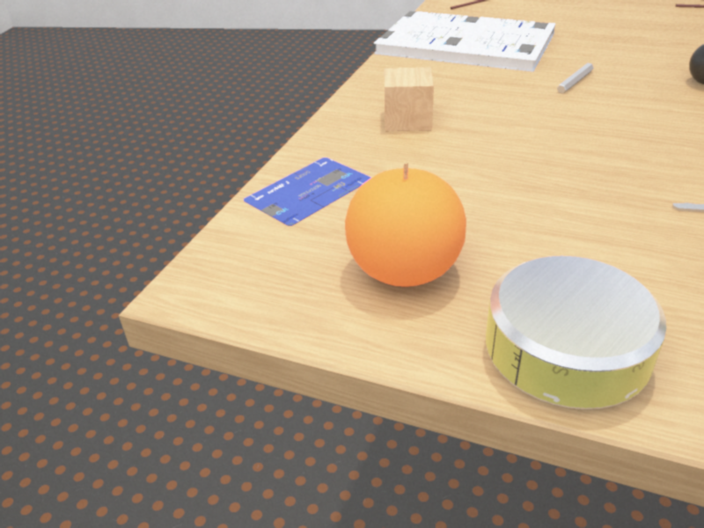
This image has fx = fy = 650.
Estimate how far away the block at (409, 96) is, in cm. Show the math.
Actual size ~ 5.4 cm
Opposite edges: (409, 68), (409, 130)
Size in the image = 130 - 68 = 62 px
Depth = focal length * actual size / size in the image = 650 * 5.4 / 62 = 56.6 cm
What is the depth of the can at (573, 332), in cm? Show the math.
Actual size ~ 8.0 cm
Opposite edges: (488, 311), (658, 353)
Size in the image = sqrt((658 - 488)**2 + (353 - 311)**2) = 175 px
Depth = focal length * actual size / size in the image = 650 * 8.0 / 175 = 29.7 cm
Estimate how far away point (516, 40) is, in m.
0.691
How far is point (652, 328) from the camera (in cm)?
30.7
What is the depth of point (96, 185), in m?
2.395
